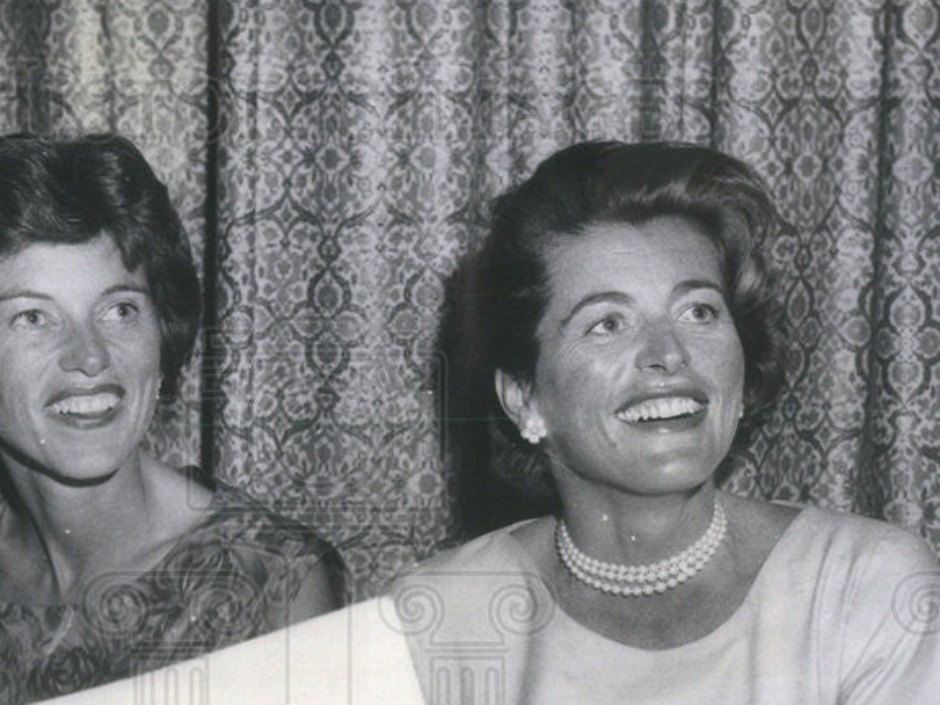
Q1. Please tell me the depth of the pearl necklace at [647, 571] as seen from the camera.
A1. 146.0 cm or so.

